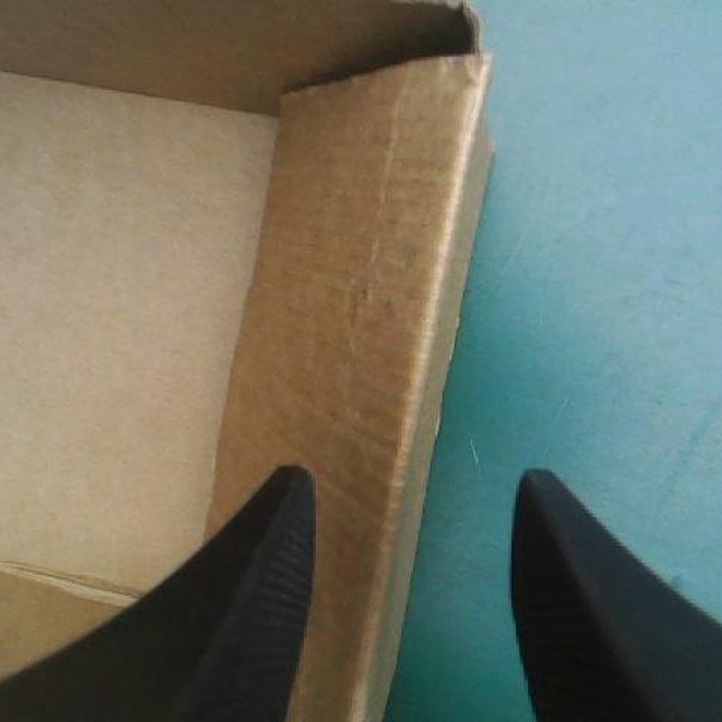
Expressed in the hand's own frame, the displacement to the box seen at (203, 206) is 7.2 cm to the left, 2.0 cm up and 15.5 cm forward.
